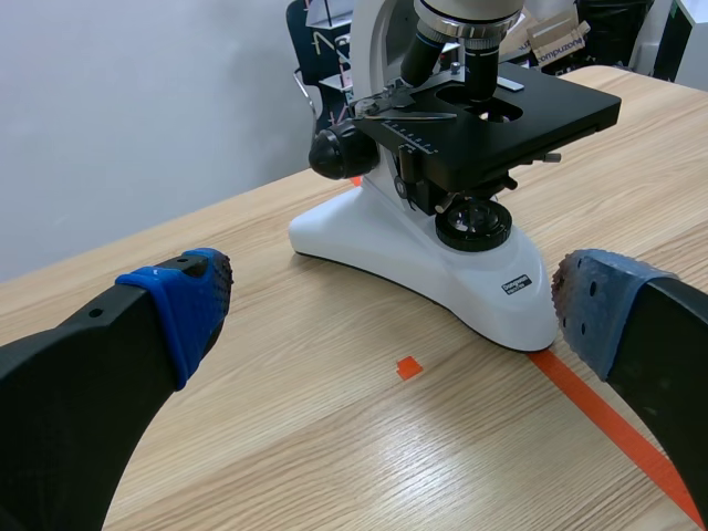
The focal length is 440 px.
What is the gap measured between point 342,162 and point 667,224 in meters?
0.352

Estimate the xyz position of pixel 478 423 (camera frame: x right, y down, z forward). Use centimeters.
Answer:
(9.3, 11.5, 33.3)

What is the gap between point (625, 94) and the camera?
0.687 metres

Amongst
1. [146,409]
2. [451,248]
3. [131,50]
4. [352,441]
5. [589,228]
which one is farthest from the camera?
[131,50]

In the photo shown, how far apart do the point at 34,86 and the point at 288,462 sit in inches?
56.04

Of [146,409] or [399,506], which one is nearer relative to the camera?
[146,409]

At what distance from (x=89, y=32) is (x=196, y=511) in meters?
1.421

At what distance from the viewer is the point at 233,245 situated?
0.551 meters

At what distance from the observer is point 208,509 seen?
317mm

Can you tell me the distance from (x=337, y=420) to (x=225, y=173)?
4.839 feet

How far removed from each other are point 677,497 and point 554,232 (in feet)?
0.902

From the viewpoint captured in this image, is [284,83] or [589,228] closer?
[589,228]

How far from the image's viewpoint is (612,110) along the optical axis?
0.919ft

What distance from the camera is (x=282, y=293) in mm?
473

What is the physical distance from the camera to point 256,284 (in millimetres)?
491

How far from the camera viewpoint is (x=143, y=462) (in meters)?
0.352

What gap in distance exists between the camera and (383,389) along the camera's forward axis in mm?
367

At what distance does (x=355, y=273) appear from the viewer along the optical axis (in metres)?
0.477

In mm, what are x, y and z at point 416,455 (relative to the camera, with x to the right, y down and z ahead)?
(44, 135, 323)

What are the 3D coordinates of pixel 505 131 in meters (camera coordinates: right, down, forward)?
(0.094, -0.091, 0.275)

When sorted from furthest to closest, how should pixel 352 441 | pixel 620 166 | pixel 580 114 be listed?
pixel 620 166
pixel 352 441
pixel 580 114

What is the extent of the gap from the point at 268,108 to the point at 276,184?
1100 millimetres

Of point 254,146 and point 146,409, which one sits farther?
point 254,146
